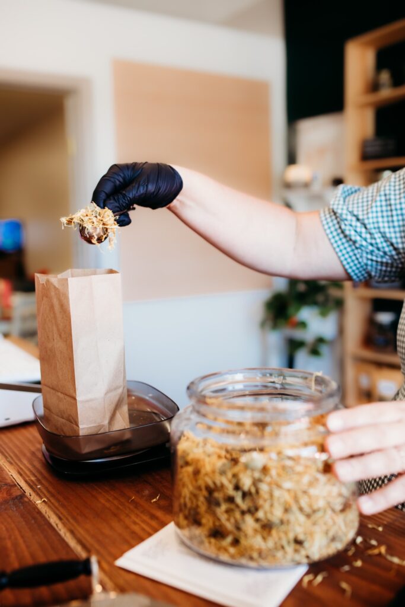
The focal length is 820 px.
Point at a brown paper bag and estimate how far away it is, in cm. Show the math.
Location: (81, 351)
Opposite edges: (76, 270), (86, 433)
Apparent size = √((86 - 76)² + (433 - 270)²) = 163 px
True size ≈ 18.7 cm
Depth = focal length × true size / apparent size = 820 × 18.7 / 163 = 94.1 cm
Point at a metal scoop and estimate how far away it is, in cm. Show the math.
Location: (97, 231)
Opposite edges: (83, 239), (134, 208)
Apparent size = √((134 - 83)² + (239 - 208)²) = 60 px
True size ≈ 7.4 cm
Depth = focal length × true size / apparent size = 820 × 7.4 / 60 = 101.1 cm
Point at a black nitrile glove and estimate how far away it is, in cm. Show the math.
Location: (137, 187)
Opposite edges: (93, 196), (181, 179)
Apparent size = √((181 - 93)² + (196 - 179)²) = 90 px
True size ≈ 12.0 cm
Depth = focal length × true size / apparent size = 820 × 12.0 / 90 = 109.3 cm
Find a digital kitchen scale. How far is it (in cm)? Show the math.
Location: (105, 462)
Opposite edges: (50, 466), (169, 456)
Apparent size = √((169 - 50)² + (466 - 456)²) = 119 px
True size ≈ 13.9 cm
Depth = focal length × true size / apparent size = 820 × 13.9 / 119 = 95.8 cm
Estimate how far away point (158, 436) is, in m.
0.964
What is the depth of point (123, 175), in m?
1.086
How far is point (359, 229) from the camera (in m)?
1.224
